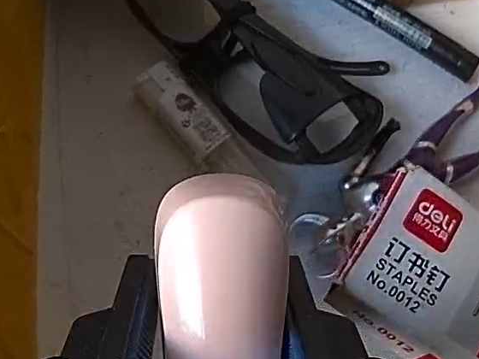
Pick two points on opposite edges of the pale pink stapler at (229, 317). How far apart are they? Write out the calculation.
Physical size ≈ 2.3 cm
Edge pixels: (160, 323), (286, 313)
Apparent size = √((286 - 160)² + (323 - 313)²) = 126 px
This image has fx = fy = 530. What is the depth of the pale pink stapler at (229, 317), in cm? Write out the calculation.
Distance from the camera = focal length × physical size / apparent size = 530 × 2.3 / 126 = 9.7 cm
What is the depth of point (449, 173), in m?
0.19
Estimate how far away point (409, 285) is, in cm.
11.0
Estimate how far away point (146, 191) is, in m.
0.21
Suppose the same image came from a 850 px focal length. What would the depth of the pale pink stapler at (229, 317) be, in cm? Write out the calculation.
Distance from the camera = focal length × physical size / apparent size = 850 × 2.3 / 126 = 15.5 cm
